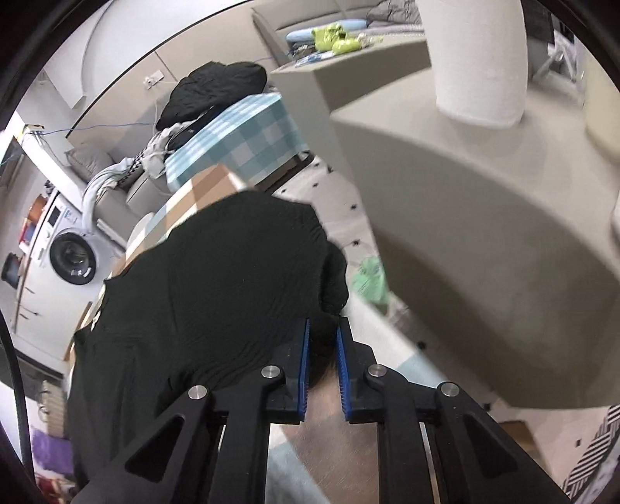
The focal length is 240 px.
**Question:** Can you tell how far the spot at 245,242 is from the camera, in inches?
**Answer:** 8.5

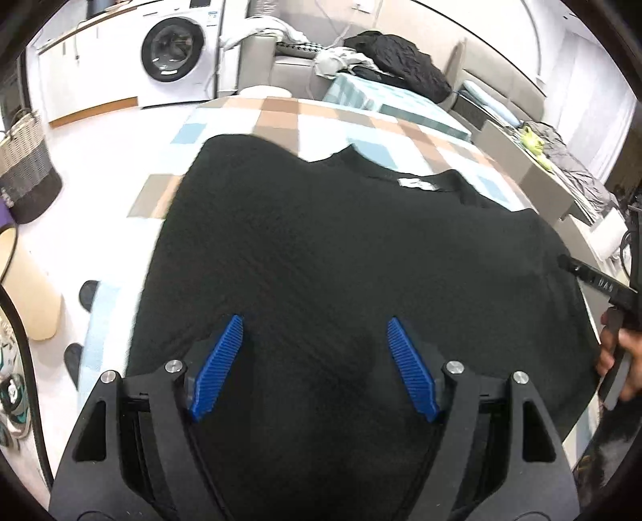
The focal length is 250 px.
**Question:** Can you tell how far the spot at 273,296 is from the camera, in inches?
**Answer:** 5.0

